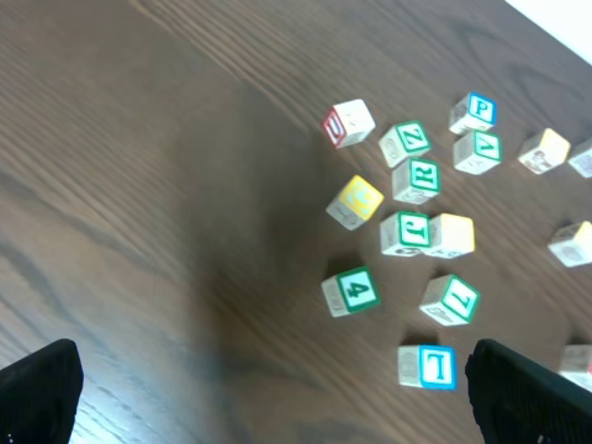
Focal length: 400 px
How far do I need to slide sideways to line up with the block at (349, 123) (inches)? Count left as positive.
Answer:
-2.7
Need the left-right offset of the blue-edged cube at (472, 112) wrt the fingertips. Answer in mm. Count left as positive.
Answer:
-198
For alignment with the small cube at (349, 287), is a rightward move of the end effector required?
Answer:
Yes.
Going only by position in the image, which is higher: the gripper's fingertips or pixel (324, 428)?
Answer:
The gripper's fingertips.
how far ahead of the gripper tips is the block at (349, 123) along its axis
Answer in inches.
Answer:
11.1
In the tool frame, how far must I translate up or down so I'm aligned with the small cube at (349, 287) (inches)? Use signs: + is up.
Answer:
-4.2
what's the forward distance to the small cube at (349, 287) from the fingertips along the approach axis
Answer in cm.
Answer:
18.1
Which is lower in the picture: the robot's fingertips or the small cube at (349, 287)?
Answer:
The robot's fingertips.
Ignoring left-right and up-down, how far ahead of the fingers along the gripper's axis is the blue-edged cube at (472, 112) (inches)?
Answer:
13.0
